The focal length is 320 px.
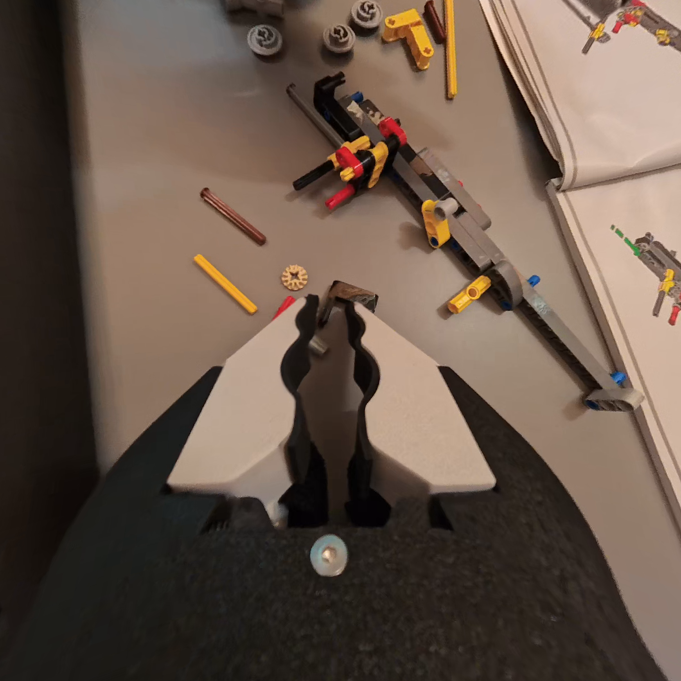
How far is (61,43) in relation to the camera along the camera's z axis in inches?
6.42

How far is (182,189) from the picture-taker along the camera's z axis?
0.159 m

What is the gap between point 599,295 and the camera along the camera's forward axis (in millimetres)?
168

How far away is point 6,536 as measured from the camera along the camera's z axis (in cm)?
11.3

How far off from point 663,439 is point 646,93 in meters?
0.189

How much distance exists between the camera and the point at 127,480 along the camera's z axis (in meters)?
0.064

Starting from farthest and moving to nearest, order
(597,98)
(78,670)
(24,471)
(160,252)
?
(597,98) → (160,252) → (24,471) → (78,670)

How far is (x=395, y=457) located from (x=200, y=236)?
0.143 metres

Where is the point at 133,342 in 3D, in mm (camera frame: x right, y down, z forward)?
(-98, 1, 146)

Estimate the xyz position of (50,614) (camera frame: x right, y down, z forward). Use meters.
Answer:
(-0.043, 0.040, 0.046)

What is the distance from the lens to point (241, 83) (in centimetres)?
17.1

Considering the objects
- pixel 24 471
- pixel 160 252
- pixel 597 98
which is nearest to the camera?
pixel 24 471

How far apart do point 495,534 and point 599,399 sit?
137mm

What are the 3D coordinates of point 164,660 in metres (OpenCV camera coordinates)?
(-0.022, 0.040, 0.040)

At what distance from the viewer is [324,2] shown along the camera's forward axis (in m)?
0.183

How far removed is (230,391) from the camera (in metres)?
0.085

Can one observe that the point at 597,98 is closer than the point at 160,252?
No

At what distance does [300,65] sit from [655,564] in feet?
1.035

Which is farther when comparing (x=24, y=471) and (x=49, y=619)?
(x=24, y=471)

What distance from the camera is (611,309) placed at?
0.550 ft

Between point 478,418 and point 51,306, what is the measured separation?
169 millimetres

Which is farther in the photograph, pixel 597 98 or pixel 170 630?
pixel 597 98

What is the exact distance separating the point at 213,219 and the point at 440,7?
0.625ft
